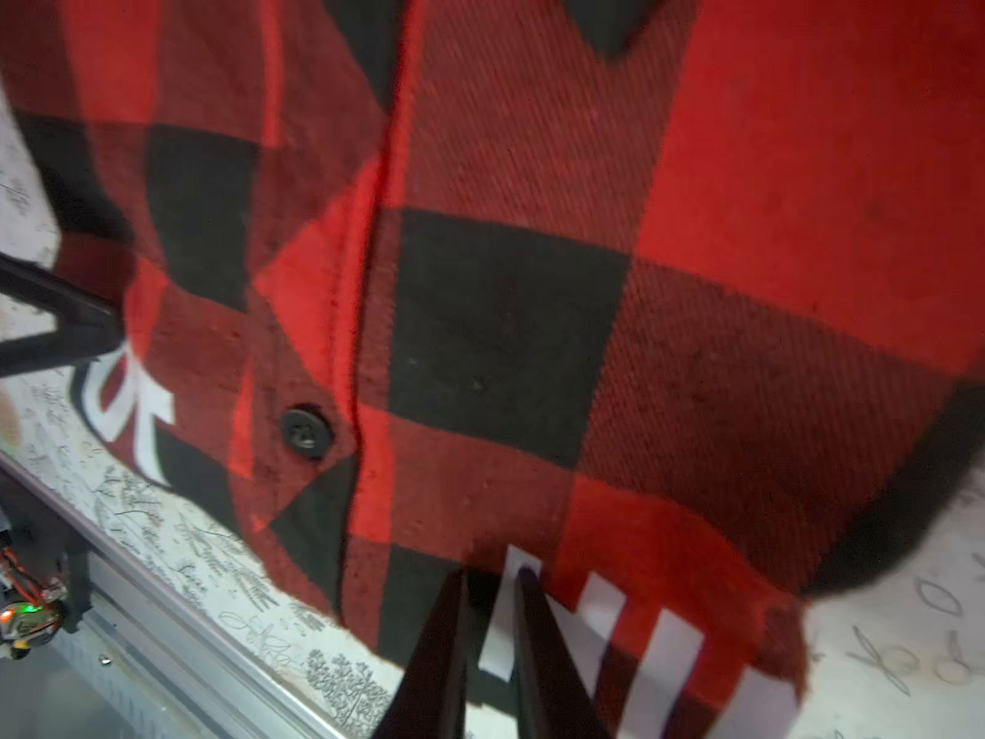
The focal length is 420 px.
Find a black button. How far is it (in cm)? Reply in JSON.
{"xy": [306, 432], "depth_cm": 10.0}
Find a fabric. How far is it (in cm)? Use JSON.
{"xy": [635, 273], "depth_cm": 6.7}
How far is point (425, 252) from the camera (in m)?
0.077
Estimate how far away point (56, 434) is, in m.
0.244
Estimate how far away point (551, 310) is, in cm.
7.3
